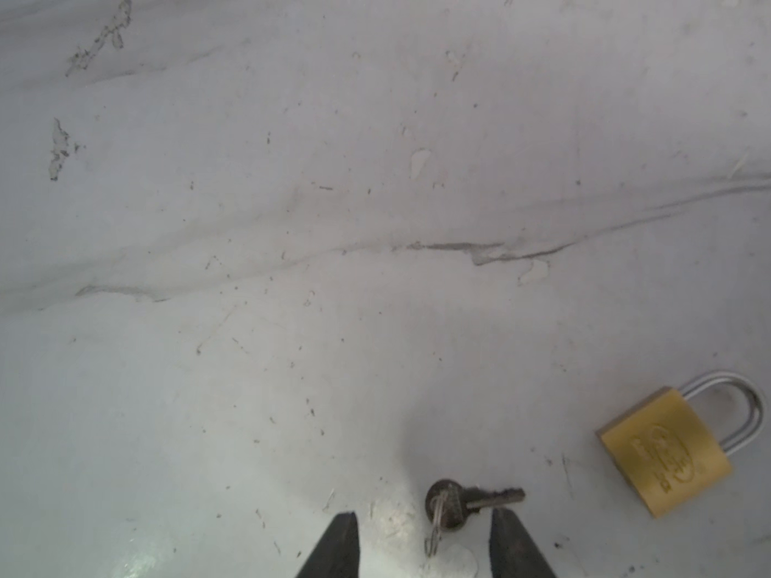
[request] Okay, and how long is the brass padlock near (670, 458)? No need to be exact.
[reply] about 5 centimeters
